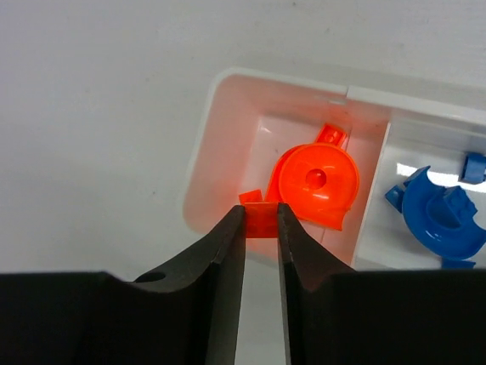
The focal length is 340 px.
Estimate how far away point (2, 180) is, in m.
0.311
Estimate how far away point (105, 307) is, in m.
0.033
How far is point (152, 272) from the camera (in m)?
0.077
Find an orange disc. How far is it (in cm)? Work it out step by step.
Position in the image: (319, 173)
Edges: (306, 219), (331, 145)
Apparent size = sqrt((331 - 306)^2 + (219 - 145)^2) = 78 px
Physical size ≈ 4.6 cm
Distance = focal length * physical size / apparent size = 340 * 4.6 / 78 = 20.1 cm
